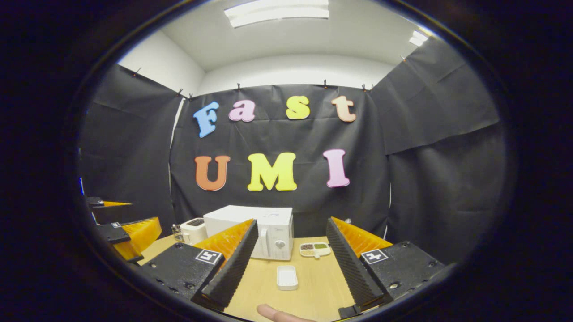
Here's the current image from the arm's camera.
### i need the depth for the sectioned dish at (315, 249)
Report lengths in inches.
25.5 inches

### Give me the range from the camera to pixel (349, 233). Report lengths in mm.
108 millimetres

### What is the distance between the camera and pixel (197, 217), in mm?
956 millimetres

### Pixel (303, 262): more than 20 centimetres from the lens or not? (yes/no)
yes

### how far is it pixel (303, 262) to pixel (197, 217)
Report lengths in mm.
939 millimetres

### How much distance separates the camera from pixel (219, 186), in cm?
100.3 centimetres

